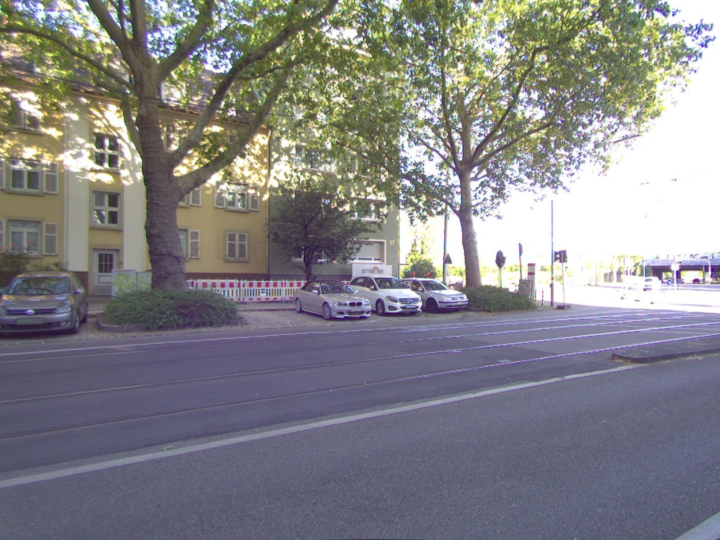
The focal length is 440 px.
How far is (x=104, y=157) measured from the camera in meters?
23.9

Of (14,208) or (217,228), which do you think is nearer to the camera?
(14,208)

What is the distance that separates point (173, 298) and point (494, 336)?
9.43 meters

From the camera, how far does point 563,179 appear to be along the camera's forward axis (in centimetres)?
2590

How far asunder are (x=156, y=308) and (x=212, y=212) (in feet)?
47.9

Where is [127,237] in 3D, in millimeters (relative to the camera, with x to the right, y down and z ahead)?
(-12391, -1680, 24250)

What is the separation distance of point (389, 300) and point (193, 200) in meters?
14.7

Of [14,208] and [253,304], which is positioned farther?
[14,208]

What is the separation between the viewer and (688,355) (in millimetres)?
7719

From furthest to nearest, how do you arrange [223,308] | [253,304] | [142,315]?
[253,304] > [223,308] > [142,315]

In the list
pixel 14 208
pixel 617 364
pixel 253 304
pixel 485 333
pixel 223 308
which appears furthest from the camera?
pixel 14 208

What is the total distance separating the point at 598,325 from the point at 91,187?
24137mm

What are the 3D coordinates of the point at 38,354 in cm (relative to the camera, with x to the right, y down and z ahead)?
(-549, 139, 780)

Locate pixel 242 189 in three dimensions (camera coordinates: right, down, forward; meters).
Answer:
(-7.20, -4.80, 27.77)

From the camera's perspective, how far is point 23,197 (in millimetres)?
22192

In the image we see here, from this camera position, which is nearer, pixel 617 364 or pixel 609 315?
pixel 617 364

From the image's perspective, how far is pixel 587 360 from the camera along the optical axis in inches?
282

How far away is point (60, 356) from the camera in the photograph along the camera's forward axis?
7735 mm

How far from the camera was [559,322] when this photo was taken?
13038 mm

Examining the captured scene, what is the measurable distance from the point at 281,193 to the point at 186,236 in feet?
20.4

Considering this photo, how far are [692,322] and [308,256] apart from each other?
728 inches

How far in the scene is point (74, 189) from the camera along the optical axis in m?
23.1

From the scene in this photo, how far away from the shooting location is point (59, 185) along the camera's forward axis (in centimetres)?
2290
